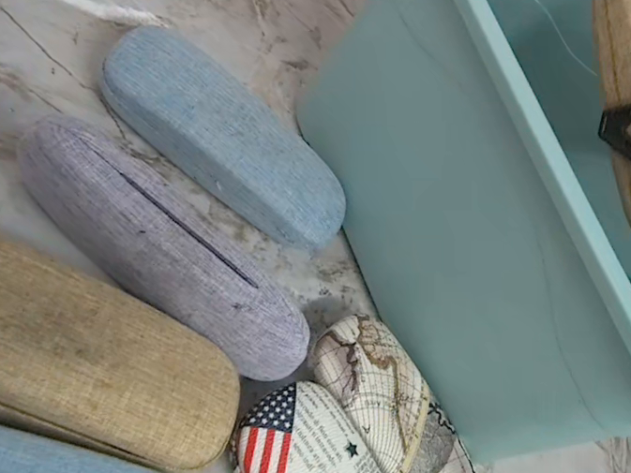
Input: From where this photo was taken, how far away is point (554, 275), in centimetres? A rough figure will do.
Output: ~30 centimetres
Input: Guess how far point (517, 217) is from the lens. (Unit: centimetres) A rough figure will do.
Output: ~31 centimetres
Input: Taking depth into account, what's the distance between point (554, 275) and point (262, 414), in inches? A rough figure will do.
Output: ~6 inches
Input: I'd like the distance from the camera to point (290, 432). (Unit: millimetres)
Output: ~313 millimetres
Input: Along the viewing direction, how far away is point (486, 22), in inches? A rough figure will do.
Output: ~12 inches
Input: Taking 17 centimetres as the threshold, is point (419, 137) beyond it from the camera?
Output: Yes
